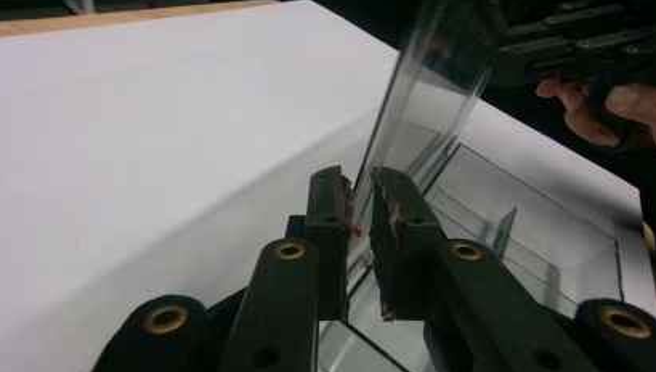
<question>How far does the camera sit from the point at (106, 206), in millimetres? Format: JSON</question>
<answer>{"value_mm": 182}</answer>
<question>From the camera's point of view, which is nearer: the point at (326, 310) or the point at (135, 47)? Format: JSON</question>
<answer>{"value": "point at (326, 310)"}</answer>
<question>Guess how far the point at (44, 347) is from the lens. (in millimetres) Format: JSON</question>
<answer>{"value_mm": 132}</answer>
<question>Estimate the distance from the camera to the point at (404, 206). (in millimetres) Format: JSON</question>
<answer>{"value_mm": 83}</answer>
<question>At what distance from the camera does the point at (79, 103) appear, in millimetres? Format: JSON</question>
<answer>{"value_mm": 228}</answer>
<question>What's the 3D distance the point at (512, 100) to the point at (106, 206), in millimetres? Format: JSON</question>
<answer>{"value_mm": 473}</answer>
